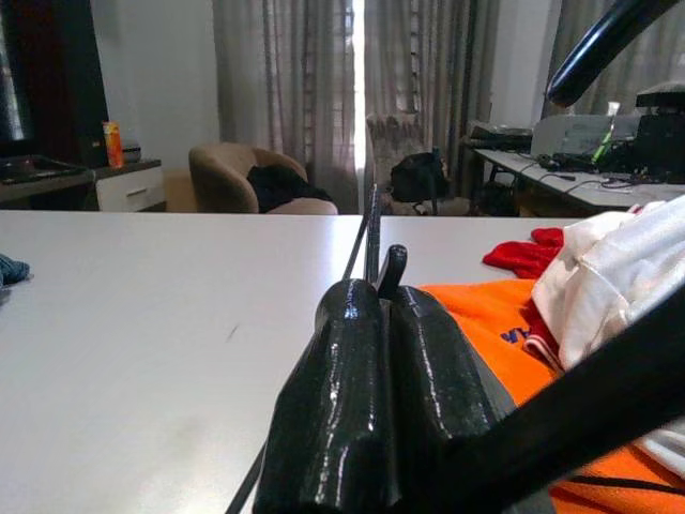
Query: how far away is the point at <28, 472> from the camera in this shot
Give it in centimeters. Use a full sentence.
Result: The distance between the lens and the point at <28, 472> is 22.1 cm.
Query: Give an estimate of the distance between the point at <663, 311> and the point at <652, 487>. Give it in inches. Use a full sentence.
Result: The actual distance between the point at <663, 311> and the point at <652, 487> is close to 5.6 in.
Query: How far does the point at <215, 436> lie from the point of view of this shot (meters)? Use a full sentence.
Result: The z-distance from the camera to the point at <215, 436> is 0.247 m.
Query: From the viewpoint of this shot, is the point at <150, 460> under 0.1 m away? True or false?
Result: false
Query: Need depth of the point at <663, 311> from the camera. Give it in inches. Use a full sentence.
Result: In this image, the depth of the point at <663, 311> is roughly 2.6 in.
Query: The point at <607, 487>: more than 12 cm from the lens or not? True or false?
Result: true
